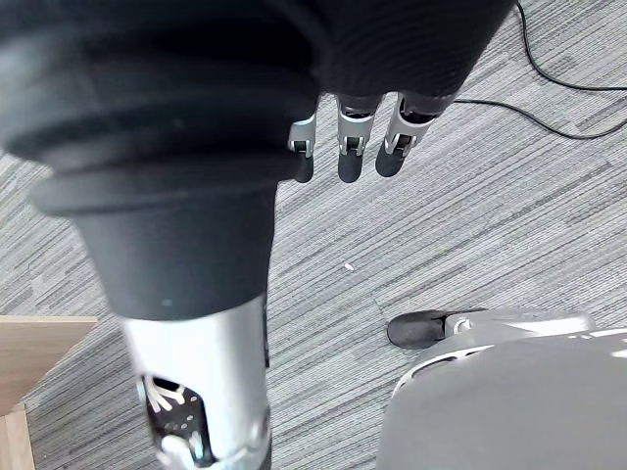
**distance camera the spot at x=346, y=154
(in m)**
0.189 meters

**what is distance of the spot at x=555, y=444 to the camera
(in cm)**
11.6 centimeters

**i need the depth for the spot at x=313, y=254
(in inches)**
26.1 inches

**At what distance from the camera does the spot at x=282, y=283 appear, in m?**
0.677 meters

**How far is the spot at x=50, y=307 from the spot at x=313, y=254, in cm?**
89.6 centimeters

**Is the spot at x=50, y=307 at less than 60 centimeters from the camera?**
nope

